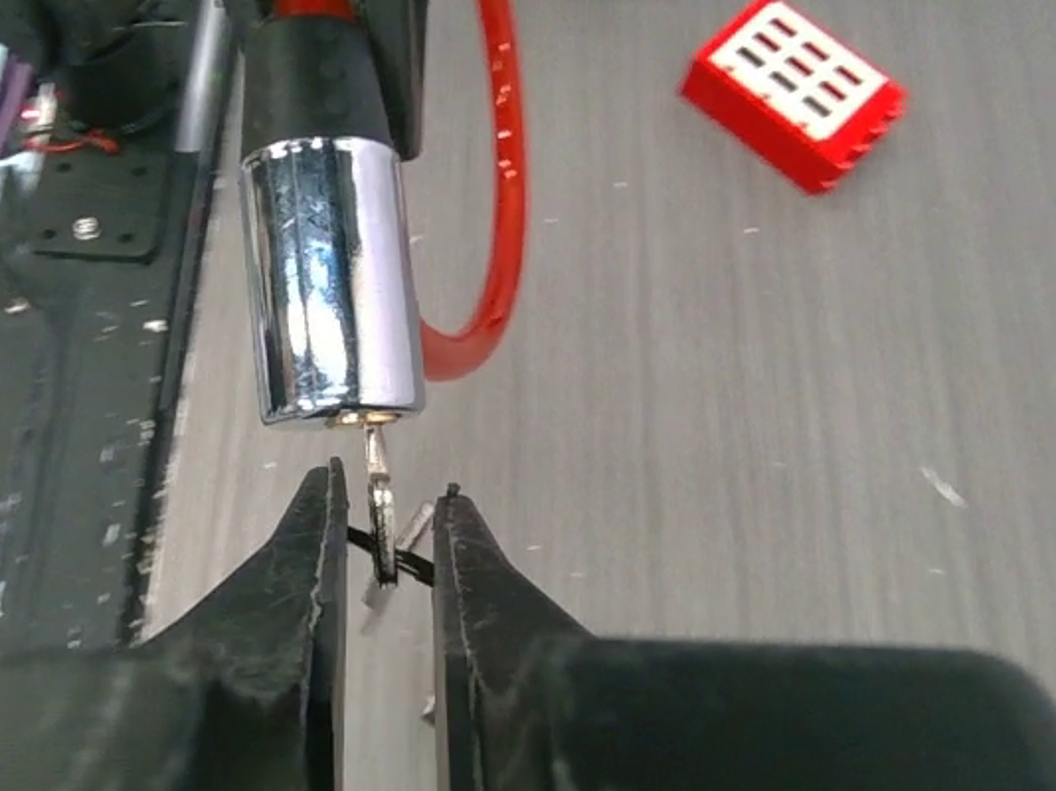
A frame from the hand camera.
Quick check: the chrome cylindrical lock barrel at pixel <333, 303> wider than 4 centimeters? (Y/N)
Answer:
N
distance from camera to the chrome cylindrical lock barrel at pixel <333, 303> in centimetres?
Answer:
12
